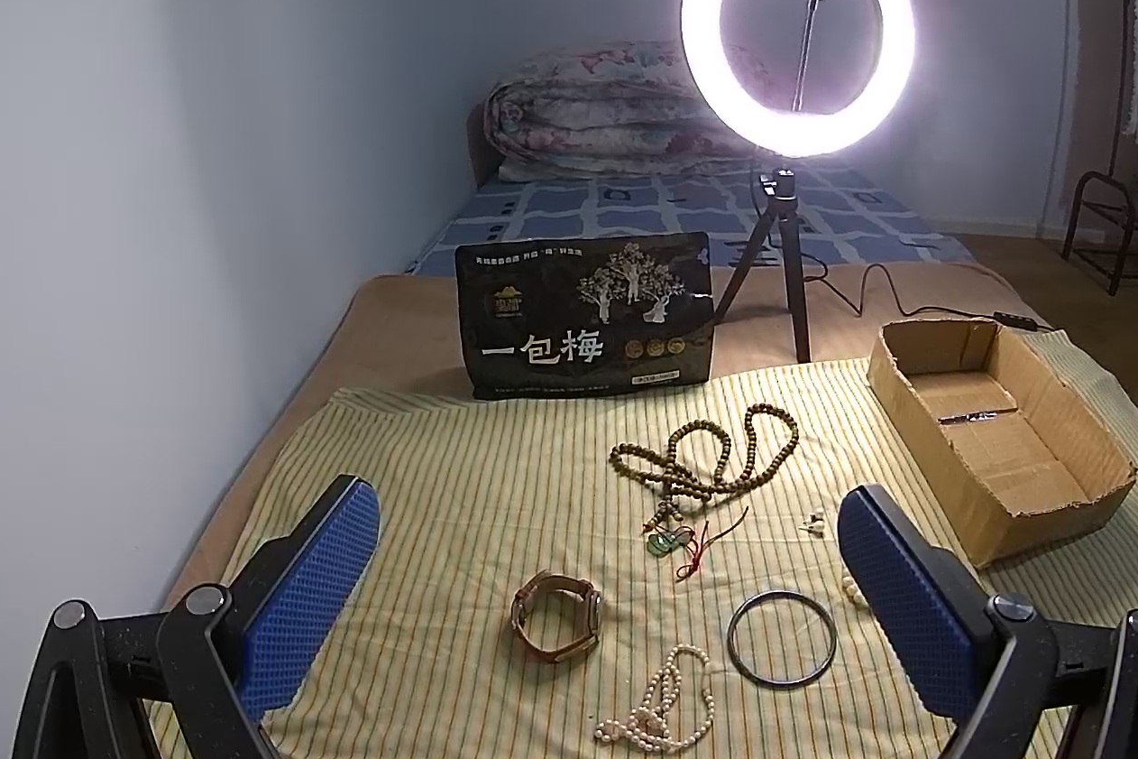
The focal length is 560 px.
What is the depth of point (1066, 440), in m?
0.375
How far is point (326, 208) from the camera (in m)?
0.639
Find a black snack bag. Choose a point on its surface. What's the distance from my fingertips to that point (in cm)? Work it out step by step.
Where the fingertips would meet: at (600, 470), depth ≈ 13.1 cm
Black snack bag: at (608, 316), depth ≈ 51.9 cm
Forward = object depth - fingertip depth = 51.9 - 13.1 = 38.8 cm
Right of the fingertips ≈ 0.6 cm
Down from the fingertips ≈ -4.3 cm
Total distance = √(forward² + right² + down²) = √(38.8² + 0.6² + (-4.3)²) = 39.0 cm
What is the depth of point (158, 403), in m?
0.343
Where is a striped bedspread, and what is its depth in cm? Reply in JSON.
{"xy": [447, 756], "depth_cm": 23.3}
